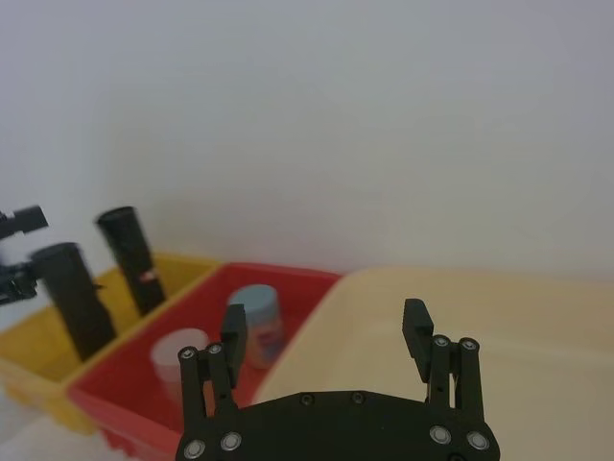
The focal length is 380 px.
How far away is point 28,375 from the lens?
35.5 cm

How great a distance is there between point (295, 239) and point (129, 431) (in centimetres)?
26.8

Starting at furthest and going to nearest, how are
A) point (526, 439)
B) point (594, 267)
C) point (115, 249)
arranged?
point (115, 249) > point (594, 267) > point (526, 439)

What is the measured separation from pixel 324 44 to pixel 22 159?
0.584m

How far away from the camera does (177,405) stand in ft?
1.142

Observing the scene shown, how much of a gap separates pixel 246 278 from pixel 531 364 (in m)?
0.331

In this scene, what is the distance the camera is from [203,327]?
463 mm

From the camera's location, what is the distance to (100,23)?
1.517 ft

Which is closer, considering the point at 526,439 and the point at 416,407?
the point at 416,407

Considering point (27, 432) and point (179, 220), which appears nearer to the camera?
point (27, 432)

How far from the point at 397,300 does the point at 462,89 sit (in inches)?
8.64

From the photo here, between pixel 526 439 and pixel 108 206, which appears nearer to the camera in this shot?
pixel 526 439

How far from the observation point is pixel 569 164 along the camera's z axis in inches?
12.22

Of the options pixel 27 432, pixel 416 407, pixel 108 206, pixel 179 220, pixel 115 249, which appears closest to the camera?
pixel 416 407

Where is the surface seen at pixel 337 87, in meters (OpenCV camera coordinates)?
(0.028, -0.140, 0.368)

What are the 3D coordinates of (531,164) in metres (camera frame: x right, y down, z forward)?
(0.192, -0.057, 0.322)

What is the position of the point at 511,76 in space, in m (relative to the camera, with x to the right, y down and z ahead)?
(0.165, -0.125, 0.303)

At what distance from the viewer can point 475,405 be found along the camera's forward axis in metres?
0.121

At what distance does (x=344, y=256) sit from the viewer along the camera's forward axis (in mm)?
453

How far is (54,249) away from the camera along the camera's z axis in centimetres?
39.0

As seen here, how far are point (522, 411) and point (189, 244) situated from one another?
452 millimetres

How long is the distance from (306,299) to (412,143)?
0.723ft

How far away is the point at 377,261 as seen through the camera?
0.435 meters
